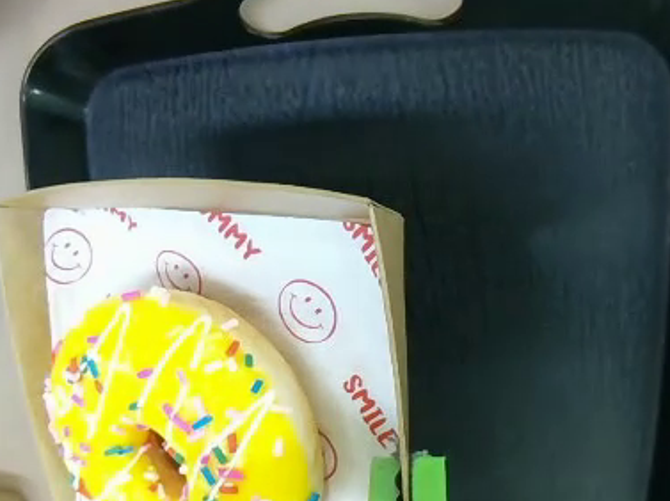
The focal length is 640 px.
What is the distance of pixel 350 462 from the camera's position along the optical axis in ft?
0.526

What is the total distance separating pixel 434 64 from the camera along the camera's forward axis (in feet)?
0.793

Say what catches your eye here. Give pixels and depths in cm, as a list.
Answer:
- boxed yellow donut [180, 432]: 15.8 cm

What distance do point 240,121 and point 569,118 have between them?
5.16 inches

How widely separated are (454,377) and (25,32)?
0.257 meters

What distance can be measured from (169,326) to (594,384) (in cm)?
18.1

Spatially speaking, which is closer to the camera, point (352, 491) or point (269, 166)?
point (352, 491)

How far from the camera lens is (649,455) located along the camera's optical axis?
0.252 m

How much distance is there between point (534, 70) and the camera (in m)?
0.234

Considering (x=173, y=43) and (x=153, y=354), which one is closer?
(x=153, y=354)

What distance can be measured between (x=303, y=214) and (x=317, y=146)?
0.108m

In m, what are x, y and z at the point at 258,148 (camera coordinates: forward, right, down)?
(0.262, -0.032, -0.042)

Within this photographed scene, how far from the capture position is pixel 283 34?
0.249m

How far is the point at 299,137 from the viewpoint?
0.846 ft

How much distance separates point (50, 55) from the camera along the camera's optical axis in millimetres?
251

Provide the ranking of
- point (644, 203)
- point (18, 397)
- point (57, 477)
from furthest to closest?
point (18, 397) → point (644, 203) → point (57, 477)

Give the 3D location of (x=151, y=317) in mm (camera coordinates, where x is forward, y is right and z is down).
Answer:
(161, -47, 16)

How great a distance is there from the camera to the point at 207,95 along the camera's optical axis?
0.861ft
